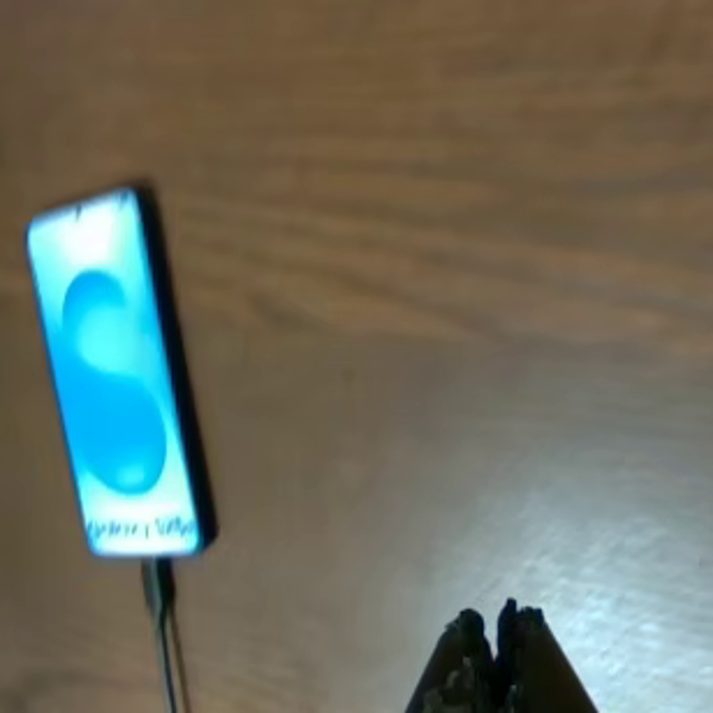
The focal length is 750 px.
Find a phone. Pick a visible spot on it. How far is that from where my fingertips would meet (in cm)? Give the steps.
Where the fingertips would meet: at (468, 689), depth ≈ 9.5 cm
Phone: at (93, 241), depth ≈ 31.8 cm
Ahead = object depth - fingertip depth = 31.8 - 9.5 = 22.3 cm
Right of the fingertips ≈ -16.0 cm
Down from the fingertips ≈ -10.8 cm
Distance = sqrt(ahead^2 + right^2 + down^2) = sqrt(22.3^2 + (-16.0)^2 + (-10.8)^2) = 29.5 cm
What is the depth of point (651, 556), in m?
0.254
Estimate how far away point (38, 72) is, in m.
0.328
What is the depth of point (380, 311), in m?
0.280
